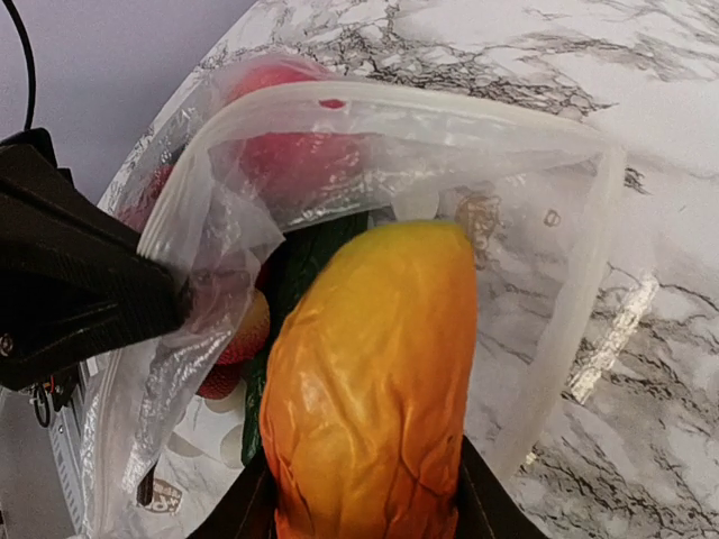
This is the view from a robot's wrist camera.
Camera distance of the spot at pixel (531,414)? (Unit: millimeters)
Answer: 143 mm
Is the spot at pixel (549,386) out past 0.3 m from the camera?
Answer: No
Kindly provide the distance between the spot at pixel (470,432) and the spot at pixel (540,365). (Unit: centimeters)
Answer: 4.2 cm
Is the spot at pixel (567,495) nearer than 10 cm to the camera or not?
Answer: No
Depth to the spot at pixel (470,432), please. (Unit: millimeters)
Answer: 153 mm
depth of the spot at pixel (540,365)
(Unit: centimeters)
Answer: 14.9 cm
